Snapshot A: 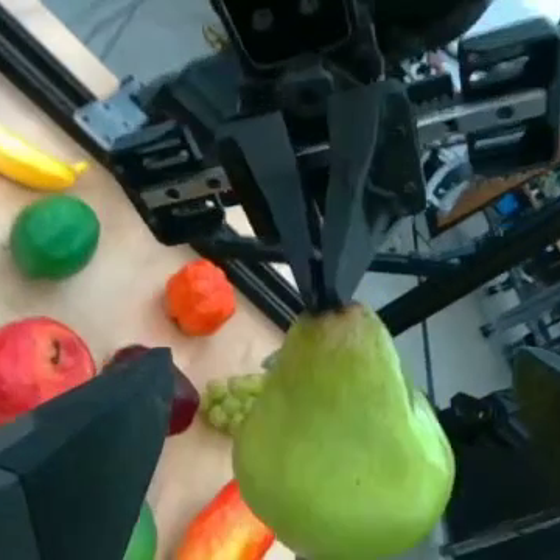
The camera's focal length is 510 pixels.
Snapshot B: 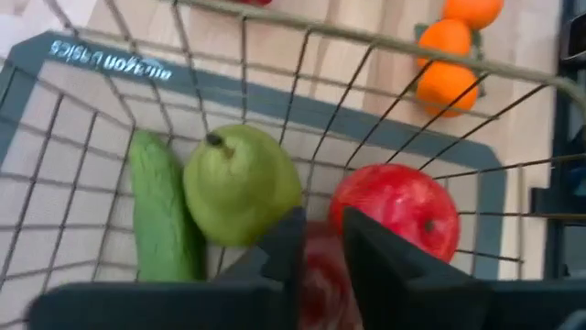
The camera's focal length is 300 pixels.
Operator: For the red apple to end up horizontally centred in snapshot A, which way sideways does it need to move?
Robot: right
